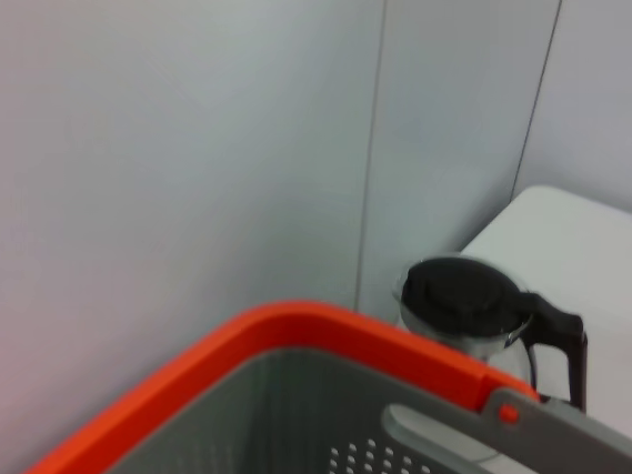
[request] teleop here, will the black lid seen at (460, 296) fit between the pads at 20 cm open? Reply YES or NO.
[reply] YES.
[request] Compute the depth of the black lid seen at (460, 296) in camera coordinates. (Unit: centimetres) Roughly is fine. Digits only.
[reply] 45
